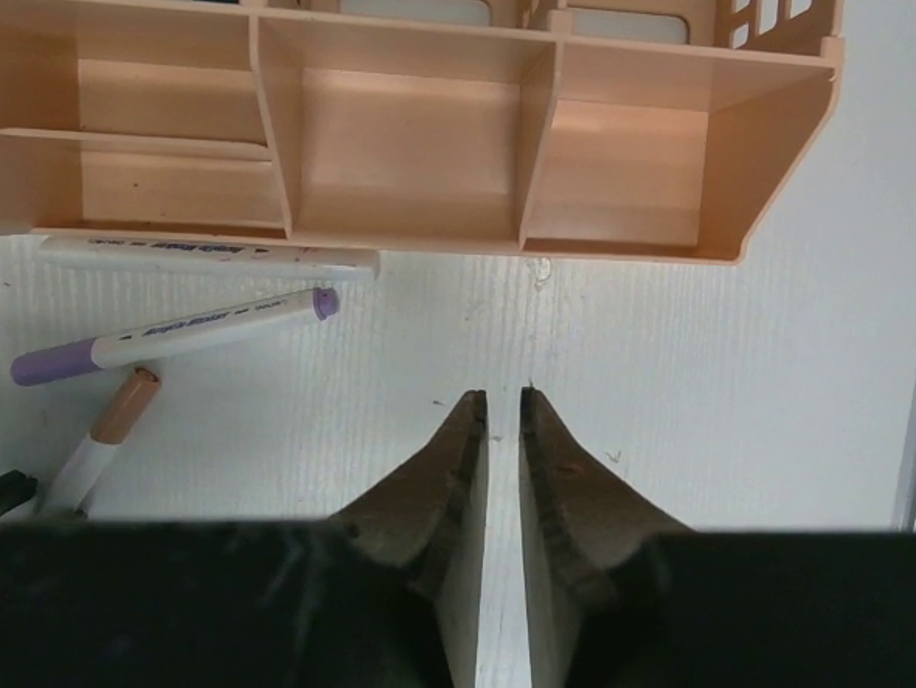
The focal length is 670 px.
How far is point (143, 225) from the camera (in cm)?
24.7
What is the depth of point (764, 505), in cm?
31.2
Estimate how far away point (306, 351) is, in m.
0.273
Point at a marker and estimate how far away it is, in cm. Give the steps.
Pixel: (185, 334)
Edge pixels: (11, 373), (339, 299)
Apparent size = √((339 − 11)² + (373 − 299)²) = 336 px
Real size ≈ 12.7 cm
Distance = focal length × real size / apparent size = 670 × 12.7 / 336 = 25.3 cm
